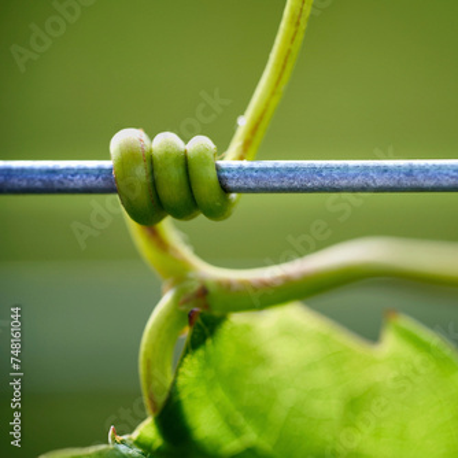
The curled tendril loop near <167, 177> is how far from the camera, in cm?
8.4 cm.
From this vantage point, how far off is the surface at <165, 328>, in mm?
92 mm.
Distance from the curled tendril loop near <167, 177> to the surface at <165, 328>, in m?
0.015 m.
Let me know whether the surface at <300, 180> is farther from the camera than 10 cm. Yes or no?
No.
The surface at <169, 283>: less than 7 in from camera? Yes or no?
Yes.
